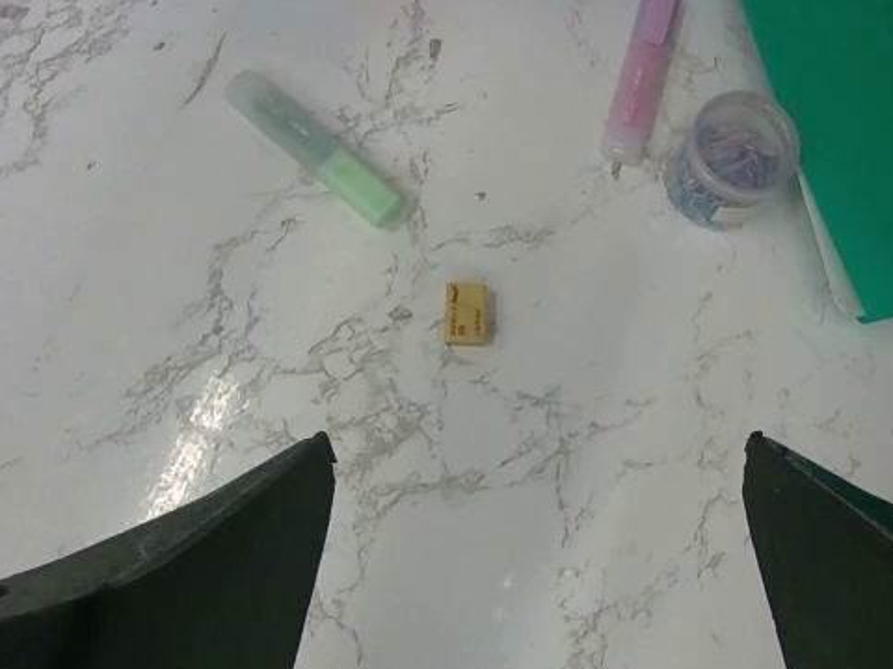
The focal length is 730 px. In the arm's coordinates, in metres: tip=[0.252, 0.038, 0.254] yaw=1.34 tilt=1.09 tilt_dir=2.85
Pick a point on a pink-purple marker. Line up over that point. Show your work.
Pink-purple marker: pixel (646, 65)
Spot straight below the gripper: (491, 497)
Error right in the picture ≈ 0.092 m
Error up in the picture ≈ 0.257 m
Picture right, in the arm's axes = (cos(yaw), sin(yaw)) = (cos(1.34), sin(1.34)) = (0.229, 0.973)
Picture up, in the arm's axes = (-sin(yaw), cos(yaw)) = (-0.973, 0.229)
Move = error right · picture right + error up · picture up = 0.092 · (0.229, 0.973) + 0.257 · (-0.973, 0.229) = (-0.229, 0.148) m
New position = tip + move = (0.252, 0.038) + (-0.229, 0.148) = (0.023, 0.186) m
Distance to move = √((-0.229)² + 0.148²) = 0.273 m
Already lined up (within 0.02 m)? 0.273 ≥ 0.02, so no
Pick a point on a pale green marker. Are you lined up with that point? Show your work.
Pale green marker: pixel (253, 95)
Spot straight below the gripper: (491, 497)
Error right in the picture ≈ -0.137 m
Error up in the picture ≈ 0.223 m
Picture right, in the arm's axes = (cos(yaw), sin(yaw)) = (cos(1.34), sin(1.34)) = (0.229, 0.973)
Picture up, in the arm's axes = (-sin(yaw), cos(yaw)) = (-0.973, 0.229)
Move = error right · picture right + error up · picture up = -0.137 · (0.229, 0.973) + 0.223 · (-0.973, 0.229) = (-0.248, -0.082) m
New position = tip + move = (0.252, 0.038) + (-0.248, -0.082) = (0.004, -0.044) m
Distance to move = √((-0.248)² + (-0.082)²) = 0.261 m
Lined up (within 0.02 m)? 0.261 ≥ 0.02, so no
